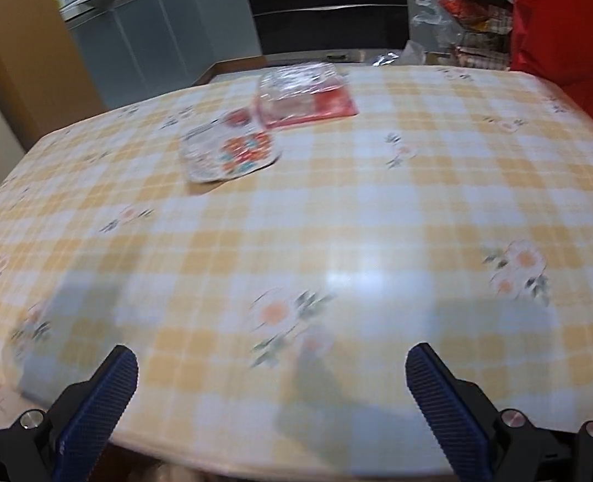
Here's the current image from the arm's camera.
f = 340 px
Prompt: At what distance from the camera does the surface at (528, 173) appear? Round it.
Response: Somewhere near 0.30 m.

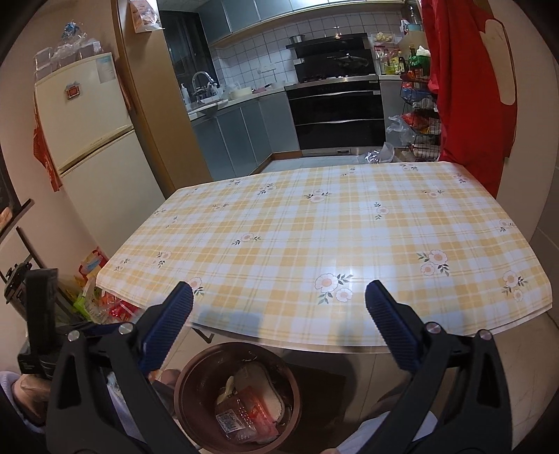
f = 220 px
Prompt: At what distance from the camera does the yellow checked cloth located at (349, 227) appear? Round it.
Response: Somewhere near 0.44 m.

